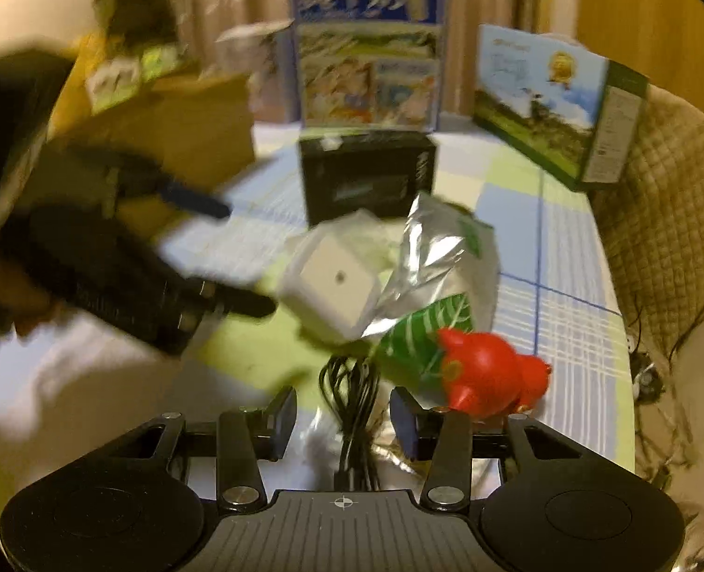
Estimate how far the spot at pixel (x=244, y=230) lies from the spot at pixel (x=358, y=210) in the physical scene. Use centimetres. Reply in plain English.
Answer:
The segment joining the spot at pixel (x=358, y=210) and the spot at pixel (x=244, y=230) has a length of 11.5 centimetres.
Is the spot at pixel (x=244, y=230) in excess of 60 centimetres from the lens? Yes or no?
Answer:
no
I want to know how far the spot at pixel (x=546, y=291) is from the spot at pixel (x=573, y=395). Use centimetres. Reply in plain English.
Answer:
A straight line from the spot at pixel (x=546, y=291) to the spot at pixel (x=573, y=395) would be 10.3 centimetres long.
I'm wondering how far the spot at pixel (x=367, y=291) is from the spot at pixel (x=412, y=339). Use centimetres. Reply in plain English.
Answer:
The spot at pixel (x=412, y=339) and the spot at pixel (x=367, y=291) sit about 5.3 centimetres from each other.
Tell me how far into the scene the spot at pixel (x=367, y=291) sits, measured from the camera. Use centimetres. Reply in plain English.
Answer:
From the lens, the spot at pixel (x=367, y=291) is about 23.4 centimetres away.
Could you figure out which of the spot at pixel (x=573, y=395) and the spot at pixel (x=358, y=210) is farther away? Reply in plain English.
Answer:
Of the pair the spot at pixel (x=573, y=395) and the spot at pixel (x=358, y=210), the one farther out is the spot at pixel (x=358, y=210).
